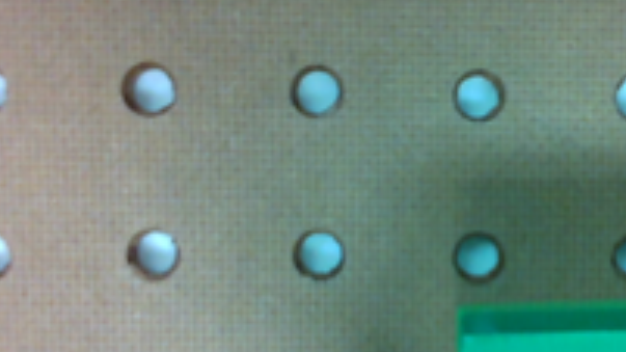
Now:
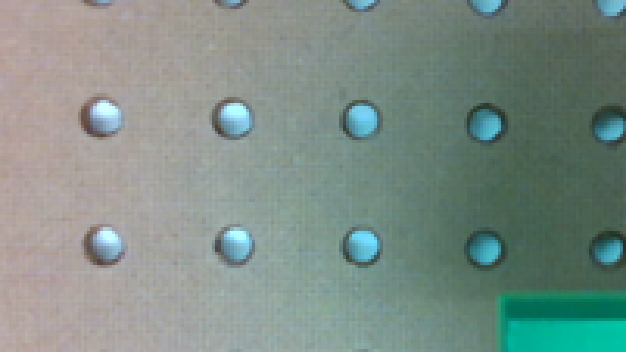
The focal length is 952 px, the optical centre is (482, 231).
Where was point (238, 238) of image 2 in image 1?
[158, 244]
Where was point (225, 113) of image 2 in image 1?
[140, 82]
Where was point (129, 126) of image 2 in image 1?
[15, 99]
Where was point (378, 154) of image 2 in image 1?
[339, 135]
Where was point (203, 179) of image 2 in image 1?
[113, 168]
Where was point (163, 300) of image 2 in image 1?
[62, 325]
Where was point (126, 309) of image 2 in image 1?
[14, 337]
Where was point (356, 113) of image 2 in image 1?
[310, 83]
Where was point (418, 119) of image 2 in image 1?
[391, 91]
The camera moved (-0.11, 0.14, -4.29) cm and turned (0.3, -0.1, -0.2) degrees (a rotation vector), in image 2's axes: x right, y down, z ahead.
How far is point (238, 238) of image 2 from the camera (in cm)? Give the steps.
Same point in image 1: (158, 244)
Lens distortion: small
Corrected for the turn = (158, 244) rotated by (-0.3, 0.1, 0.2) degrees = (160, 248)
Shift in x = 160 - 238 = -78 px
Pixels from centre = 160 - 482 = -322 px
Depth = (focal length * move right - pixels from centre * move ahead) / shift = (952 * (-0.11) - (-322) * (-4.29)) / (-78) = (-104.72 - 1381.38) / (-78) = -1486.1 / (-78) = 19.1 cm
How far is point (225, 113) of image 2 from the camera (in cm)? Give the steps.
Same point in image 1: (140, 82)
Lens distortion: small
Corrected for the turn = (140, 82) rotated by (-0.3, 0.1, 0.2) degrees = (143, 86)
Shift in x = 143 - 225 = -82 px
Pixels from centre = 143 - 482 = -339 px
Depth = (focal length * move right - pixels from centre * move ahead) / shift = (952 * (-0.11) - (-339) * (-4.29)) / (-82) = (-104.72 - 1454.31) / (-82) = -1559.03 / (-82) = 19.0 cm
